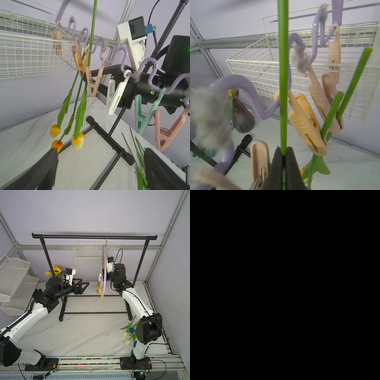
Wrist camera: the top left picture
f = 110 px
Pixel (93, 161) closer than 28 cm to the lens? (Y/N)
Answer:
N
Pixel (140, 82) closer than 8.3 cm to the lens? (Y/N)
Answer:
N
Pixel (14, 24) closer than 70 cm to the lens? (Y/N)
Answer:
Y
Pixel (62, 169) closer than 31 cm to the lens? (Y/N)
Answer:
N
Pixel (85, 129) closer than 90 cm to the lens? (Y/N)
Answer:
Y
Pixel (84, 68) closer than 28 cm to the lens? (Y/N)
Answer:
Y
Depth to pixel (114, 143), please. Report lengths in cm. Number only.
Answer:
53.8
